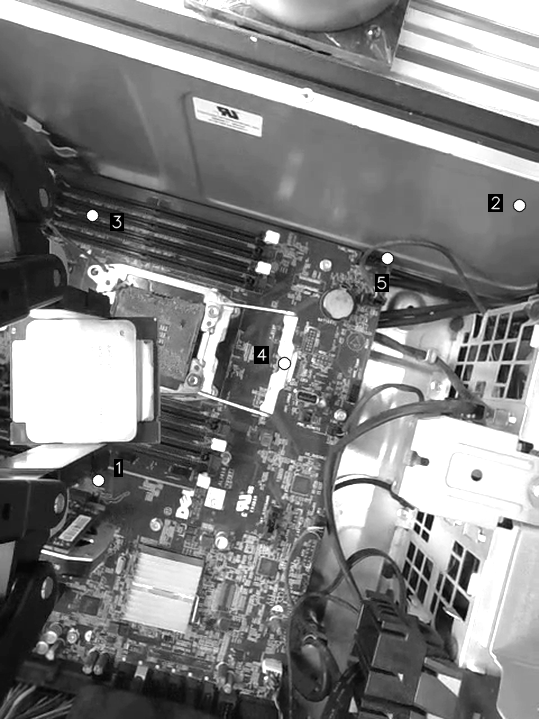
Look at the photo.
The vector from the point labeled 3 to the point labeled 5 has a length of 199 mm.
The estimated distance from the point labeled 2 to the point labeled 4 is 131 mm.
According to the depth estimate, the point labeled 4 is 245 mm from the camera.
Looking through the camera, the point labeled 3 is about 290 mm away.
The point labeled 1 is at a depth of 288 mm.
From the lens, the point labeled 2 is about 179 mm away.
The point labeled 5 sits 304 mm from the camera.
